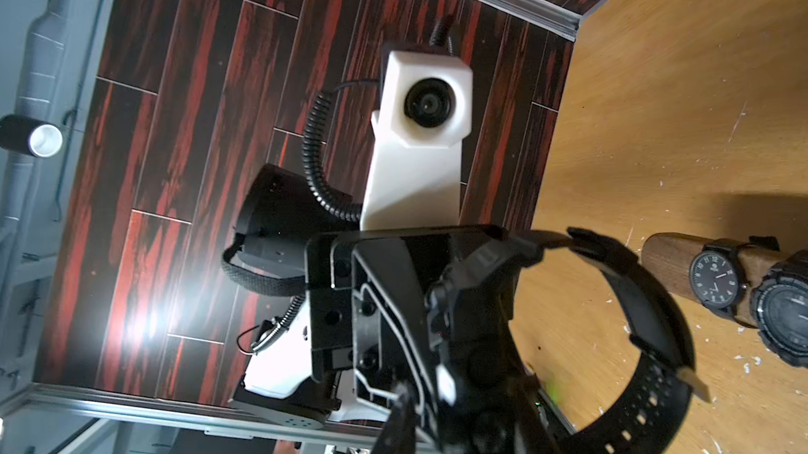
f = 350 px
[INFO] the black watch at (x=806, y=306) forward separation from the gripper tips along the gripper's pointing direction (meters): 0.094
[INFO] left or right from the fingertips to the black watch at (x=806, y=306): right
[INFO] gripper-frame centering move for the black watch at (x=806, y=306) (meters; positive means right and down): [0.200, 0.047]
